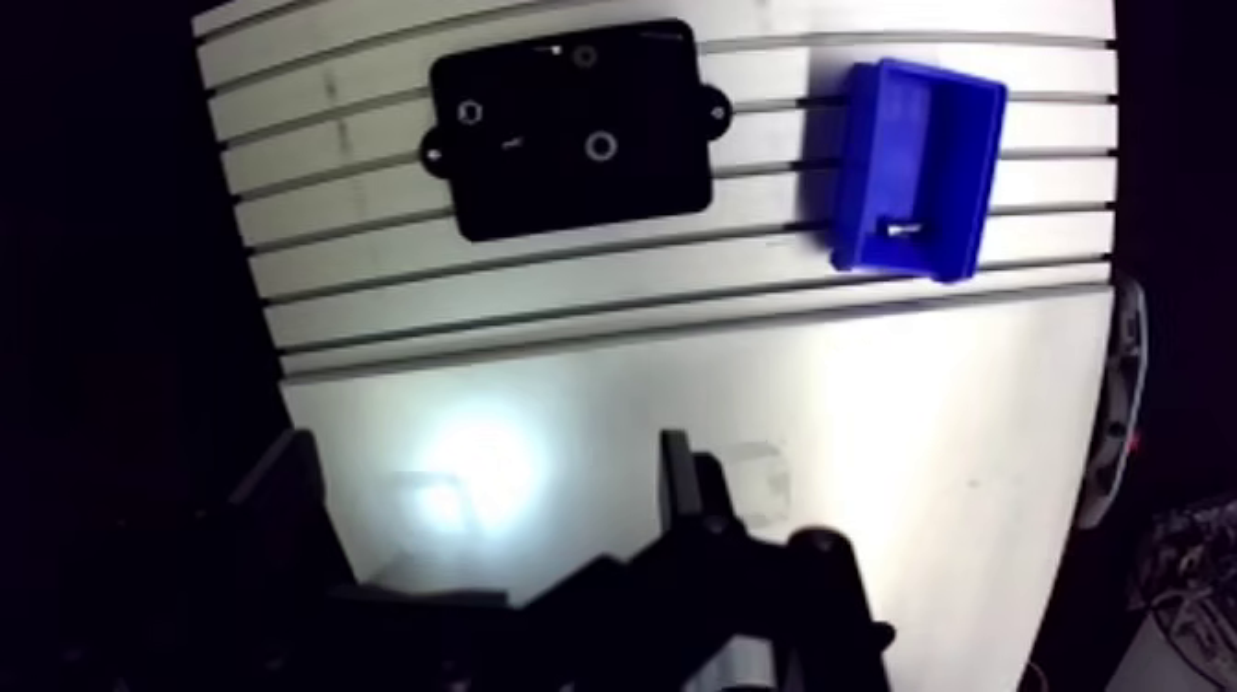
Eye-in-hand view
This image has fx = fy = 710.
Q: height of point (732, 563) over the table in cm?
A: 45.6 cm
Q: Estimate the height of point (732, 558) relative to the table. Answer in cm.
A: 45.5 cm
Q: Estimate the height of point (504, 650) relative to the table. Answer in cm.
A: 48.4 cm
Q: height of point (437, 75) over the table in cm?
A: 1.6 cm
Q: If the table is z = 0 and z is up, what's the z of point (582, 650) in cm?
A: 48.3 cm
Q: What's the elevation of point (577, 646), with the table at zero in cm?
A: 48.2 cm
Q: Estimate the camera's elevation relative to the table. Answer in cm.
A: 54.8 cm
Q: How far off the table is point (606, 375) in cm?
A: 0.0 cm
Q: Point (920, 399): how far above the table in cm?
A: 0.0 cm
